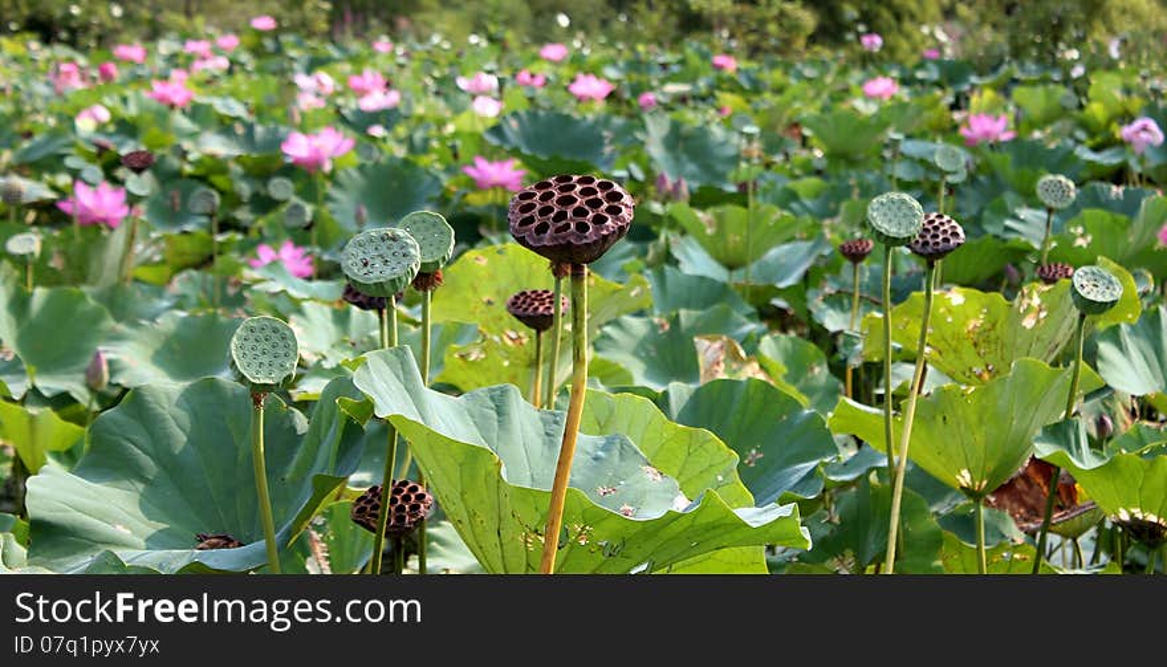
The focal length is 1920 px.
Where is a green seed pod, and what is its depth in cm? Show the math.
Position in the image: (381, 261)
Endpoints: (341, 267), (421, 255)
Span in the image = √((421 - 341)² + (267 - 255)²) = 81 px
Actual span ≈ 7.9 cm
Distance = focal length × actual span / span in the image = 1920 × 7.9 / 81 = 187.3 cm
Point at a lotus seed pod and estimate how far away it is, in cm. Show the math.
Position in the image: (570, 218)
Endpoints: (508, 220), (633, 214)
Span in the image = √((633 - 508)² + (220 - 214)²) = 125 px
Actual span ≈ 11.0 cm
Distance = focal length × actual span / span in the image = 1920 × 11.0 / 125 = 169.0 cm
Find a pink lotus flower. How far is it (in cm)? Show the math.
Position in the image: (316, 149)
Endpoints: (280, 149), (354, 143)
Span in the image = √((354 - 280)² + (149 - 143)²) = 74 px
Actual span ≈ 18.0 cm
Distance = focal length × actual span / span in the image = 1920 × 18.0 / 74 = 467.0 cm
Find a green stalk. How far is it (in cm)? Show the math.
Position in the image: (907, 423)
Endpoints: (886, 572), (934, 261)
Span in the image = √((934 - 886)² + (572 - 261)²) = 315 px
Actual span ≈ 37.8 cm
Distance = focal length × actual span / span in the image = 1920 × 37.8 / 315 = 230.4 cm
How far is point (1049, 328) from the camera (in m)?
2.858
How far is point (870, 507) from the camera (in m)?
2.598
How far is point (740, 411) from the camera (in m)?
2.555
